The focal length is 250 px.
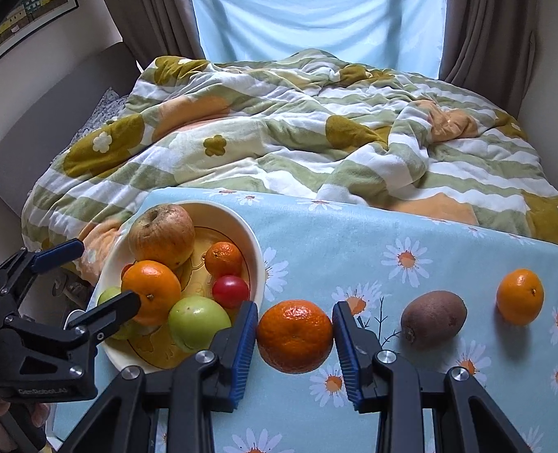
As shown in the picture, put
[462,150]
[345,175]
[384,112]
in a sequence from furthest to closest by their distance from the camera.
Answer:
[384,112], [462,150], [345,175]

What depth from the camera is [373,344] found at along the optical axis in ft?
0.267

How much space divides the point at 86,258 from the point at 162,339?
1.845 feet

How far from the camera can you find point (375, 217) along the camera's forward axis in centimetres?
27.0

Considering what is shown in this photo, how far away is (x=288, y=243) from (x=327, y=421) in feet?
0.594

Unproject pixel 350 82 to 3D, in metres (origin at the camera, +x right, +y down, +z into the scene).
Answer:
(0.265, -0.566, 0.841)

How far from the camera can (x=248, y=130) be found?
2.115 feet

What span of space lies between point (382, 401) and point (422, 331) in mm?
137

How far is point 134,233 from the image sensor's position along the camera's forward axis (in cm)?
22.1

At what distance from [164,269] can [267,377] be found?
13.0cm

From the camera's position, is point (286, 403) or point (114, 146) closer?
point (286, 403)

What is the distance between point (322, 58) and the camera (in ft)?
3.033

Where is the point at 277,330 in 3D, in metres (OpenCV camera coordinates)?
(-0.001, 0.046, 0.105)

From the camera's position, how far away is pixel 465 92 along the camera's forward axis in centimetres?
77.1

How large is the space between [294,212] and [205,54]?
4.646ft

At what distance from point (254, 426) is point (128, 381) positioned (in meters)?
0.165

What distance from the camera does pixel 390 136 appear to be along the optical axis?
1.825 feet

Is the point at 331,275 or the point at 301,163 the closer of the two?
the point at 331,275

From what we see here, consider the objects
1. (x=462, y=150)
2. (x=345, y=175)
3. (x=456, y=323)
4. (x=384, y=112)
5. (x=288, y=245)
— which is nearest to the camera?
(x=456, y=323)

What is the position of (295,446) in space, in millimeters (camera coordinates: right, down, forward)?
(11, 183, 151)

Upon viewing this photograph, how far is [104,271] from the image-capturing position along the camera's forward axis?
0.241m

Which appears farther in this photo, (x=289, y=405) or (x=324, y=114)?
(x=324, y=114)

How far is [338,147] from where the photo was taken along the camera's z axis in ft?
1.992
